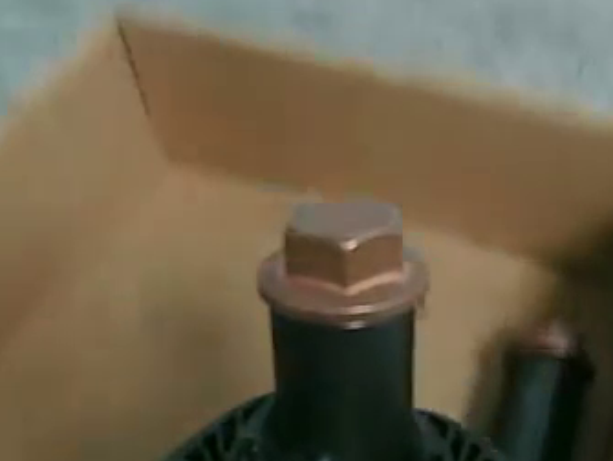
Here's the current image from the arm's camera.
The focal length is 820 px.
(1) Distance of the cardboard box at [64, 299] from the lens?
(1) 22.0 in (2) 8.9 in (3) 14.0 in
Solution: 2
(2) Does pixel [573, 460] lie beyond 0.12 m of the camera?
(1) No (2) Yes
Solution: 2
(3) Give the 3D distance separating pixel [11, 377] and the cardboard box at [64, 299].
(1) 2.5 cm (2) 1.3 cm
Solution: 1
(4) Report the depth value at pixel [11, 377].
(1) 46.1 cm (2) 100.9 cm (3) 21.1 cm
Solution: 3
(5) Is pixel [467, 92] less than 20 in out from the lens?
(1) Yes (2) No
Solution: 1
